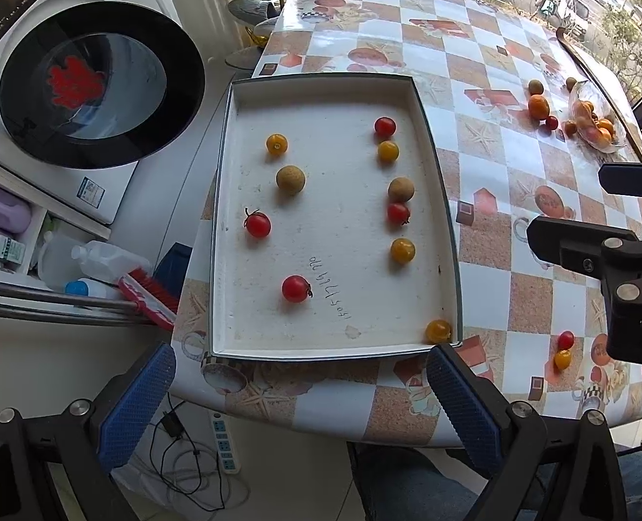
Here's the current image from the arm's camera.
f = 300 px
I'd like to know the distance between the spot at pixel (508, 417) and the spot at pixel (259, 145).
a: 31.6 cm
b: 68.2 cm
a
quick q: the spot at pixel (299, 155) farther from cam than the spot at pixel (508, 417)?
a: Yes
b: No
a
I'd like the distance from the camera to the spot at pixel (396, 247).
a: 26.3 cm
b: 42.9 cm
a
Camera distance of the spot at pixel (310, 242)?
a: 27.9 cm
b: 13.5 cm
a
